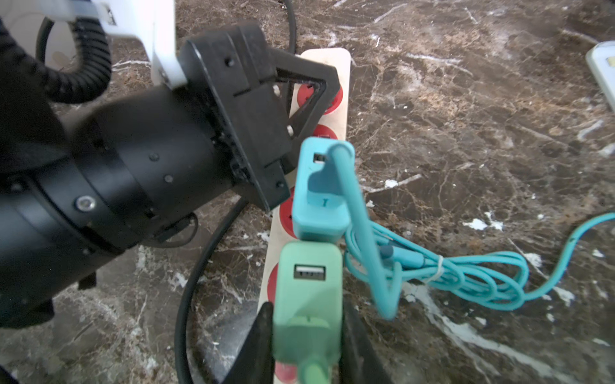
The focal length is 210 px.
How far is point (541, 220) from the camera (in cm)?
14.7
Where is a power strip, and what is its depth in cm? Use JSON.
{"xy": [334, 56], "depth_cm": 18.3}
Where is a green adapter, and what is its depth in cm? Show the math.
Location: (308, 290)
Endpoints: (274, 311), (341, 314)
Apparent size = sqrt((341 - 274)^2 + (314 - 311)^2) = 67 px
Physical size: about 2.4 cm
Depth = focal length * physical size / apparent size = 210 * 2.4 / 67 = 7.5 cm
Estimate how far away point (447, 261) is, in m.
0.133
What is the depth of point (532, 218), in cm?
14.8
